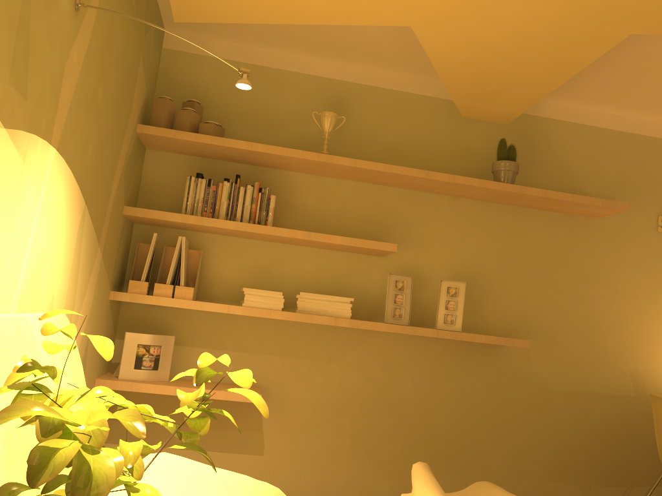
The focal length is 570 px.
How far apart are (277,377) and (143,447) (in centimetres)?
222

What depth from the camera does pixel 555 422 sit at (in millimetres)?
3242

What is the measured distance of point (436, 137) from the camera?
3.29 metres

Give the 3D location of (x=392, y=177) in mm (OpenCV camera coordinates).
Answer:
(325, -369, 3017)

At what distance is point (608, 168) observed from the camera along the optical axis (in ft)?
11.3

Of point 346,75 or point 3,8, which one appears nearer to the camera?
point 3,8

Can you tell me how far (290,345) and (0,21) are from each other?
2.13m

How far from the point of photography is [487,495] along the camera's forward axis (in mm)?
1898

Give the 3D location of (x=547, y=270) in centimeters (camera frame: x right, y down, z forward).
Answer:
(126, 13, 332)

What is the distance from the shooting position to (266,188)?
2869 millimetres

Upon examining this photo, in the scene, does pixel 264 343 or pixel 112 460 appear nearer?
pixel 112 460

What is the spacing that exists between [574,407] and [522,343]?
0.67 m

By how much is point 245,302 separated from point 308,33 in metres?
1.41

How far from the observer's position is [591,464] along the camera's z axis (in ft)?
10.7

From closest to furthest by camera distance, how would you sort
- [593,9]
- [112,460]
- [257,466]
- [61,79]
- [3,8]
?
[112,460] < [3,8] < [61,79] < [593,9] < [257,466]

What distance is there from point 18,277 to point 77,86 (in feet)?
2.09

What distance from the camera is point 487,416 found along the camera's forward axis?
3.18 m

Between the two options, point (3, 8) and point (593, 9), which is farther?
point (593, 9)

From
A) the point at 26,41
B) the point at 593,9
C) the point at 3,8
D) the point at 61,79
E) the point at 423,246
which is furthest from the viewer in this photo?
the point at 423,246

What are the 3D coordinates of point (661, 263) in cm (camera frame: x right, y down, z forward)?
(199, 9, 345)

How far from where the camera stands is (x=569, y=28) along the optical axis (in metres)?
2.16

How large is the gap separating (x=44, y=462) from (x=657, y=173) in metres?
3.78

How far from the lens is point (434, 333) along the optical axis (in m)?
2.87
